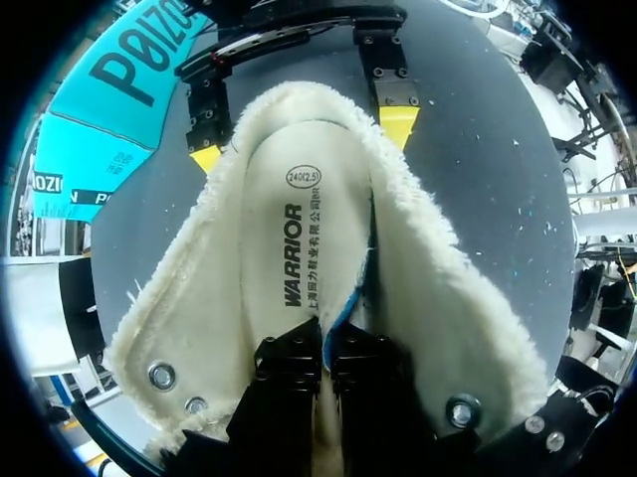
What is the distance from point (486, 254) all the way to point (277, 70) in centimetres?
20.8

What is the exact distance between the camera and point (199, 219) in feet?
0.217

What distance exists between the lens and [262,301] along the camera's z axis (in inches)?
4.01

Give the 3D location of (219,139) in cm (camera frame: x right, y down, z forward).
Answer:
(-5.6, -5.5, 8.7)

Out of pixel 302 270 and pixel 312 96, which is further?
pixel 302 270

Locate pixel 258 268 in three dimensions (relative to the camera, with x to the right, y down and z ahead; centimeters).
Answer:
(-3.5, 1.1, 10.2)

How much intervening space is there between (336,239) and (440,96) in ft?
0.421

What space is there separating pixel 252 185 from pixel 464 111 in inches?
5.91

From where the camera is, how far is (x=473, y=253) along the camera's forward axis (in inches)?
4.10

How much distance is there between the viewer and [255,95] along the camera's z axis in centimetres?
12.7

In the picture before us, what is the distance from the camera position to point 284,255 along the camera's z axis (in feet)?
0.334

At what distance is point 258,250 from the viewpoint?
10.2cm

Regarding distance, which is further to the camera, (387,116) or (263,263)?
(263,263)

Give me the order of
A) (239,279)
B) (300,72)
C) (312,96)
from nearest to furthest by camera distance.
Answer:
1. (312,96)
2. (239,279)
3. (300,72)

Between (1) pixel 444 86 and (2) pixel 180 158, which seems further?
(2) pixel 180 158

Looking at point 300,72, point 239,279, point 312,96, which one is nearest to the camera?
point 312,96

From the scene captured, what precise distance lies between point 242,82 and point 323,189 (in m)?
0.140

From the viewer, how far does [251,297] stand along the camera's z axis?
0.332ft

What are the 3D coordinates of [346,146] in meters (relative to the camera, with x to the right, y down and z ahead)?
(0.009, -0.049, 0.095)

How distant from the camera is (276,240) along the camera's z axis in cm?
10.2

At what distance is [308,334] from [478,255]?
10.7 centimetres

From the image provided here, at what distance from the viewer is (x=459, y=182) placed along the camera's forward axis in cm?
10.5

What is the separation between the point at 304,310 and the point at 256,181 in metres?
0.071
